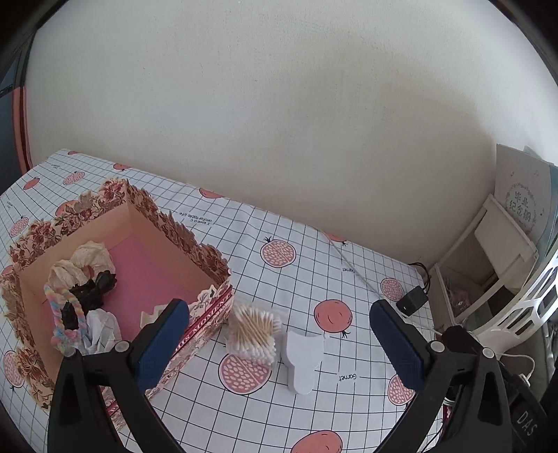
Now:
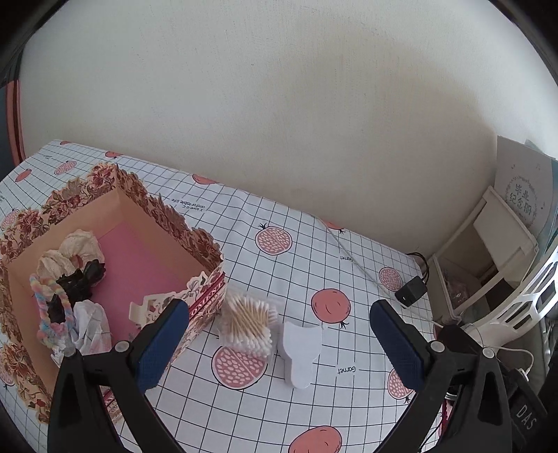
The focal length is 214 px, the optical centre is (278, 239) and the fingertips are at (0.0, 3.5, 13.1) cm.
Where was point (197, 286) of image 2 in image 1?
[207, 298]
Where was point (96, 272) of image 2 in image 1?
[107, 282]
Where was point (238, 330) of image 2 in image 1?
[244, 339]
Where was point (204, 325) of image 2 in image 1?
[212, 334]
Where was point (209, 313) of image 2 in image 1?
[217, 323]
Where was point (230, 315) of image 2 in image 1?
[236, 325]
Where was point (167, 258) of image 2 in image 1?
[176, 270]
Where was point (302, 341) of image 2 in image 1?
[305, 349]
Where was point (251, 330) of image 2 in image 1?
[256, 339]
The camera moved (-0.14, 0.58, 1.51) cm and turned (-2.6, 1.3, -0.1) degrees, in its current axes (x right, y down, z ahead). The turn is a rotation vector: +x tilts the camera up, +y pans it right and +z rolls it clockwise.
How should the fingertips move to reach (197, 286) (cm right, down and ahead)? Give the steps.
Match in image 1: (207, 298)
Lens distortion: small
Without the rotation = (207, 298) rotated by (2.6, -1.3, 0.1) degrees = (202, 288)
Disparity in x = 202 - 197 = 5 px, too small to triangulate
Depth: about 15.8 cm
Right of the camera: about -6.3 cm
Down from the camera: about 3.8 cm
Offset = (right, down, depth) - fingertips = (-6.3, 3.8, 15.8) - (0.0, 3.5, 13.1) = (-6.3, 0.3, 2.7) cm
Between the fingers? no
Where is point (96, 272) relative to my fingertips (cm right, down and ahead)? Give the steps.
Match in image 1: (107, 282)
Lens distortion: too large to triangulate
Depth: about 19.2 cm
Right of the camera: about -22.7 cm
Down from the camera: about 4.1 cm
Offset = (right, down, depth) - fingertips = (-22.7, 4.1, 19.2) - (0.0, 3.5, 13.1) = (-22.7, 0.6, 6.1) cm
Between the fingers? no
